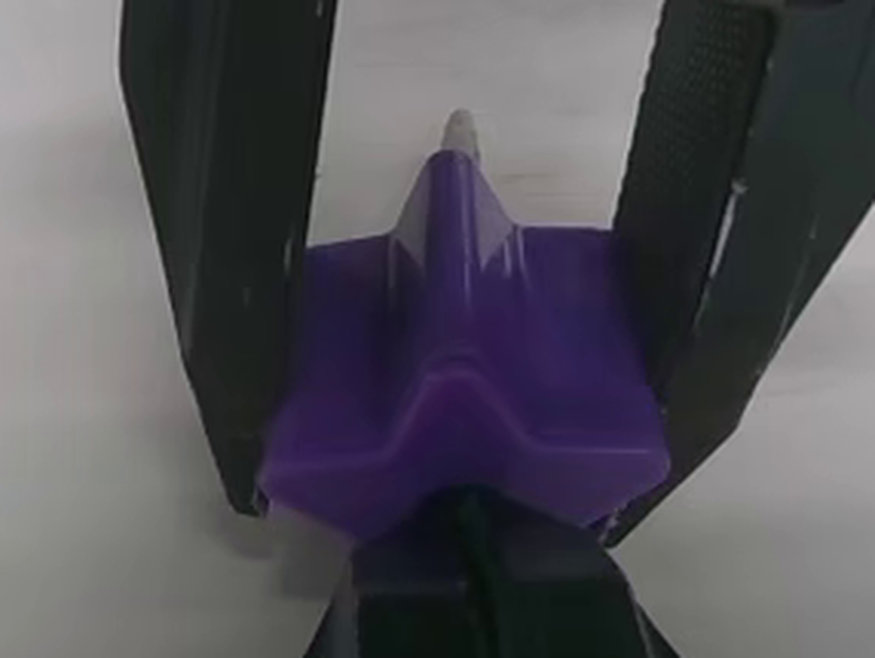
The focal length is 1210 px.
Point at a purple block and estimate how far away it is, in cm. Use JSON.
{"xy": [463, 341], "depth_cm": 8.8}
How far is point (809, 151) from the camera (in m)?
0.09
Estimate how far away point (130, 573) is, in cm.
11.3
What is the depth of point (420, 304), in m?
0.09
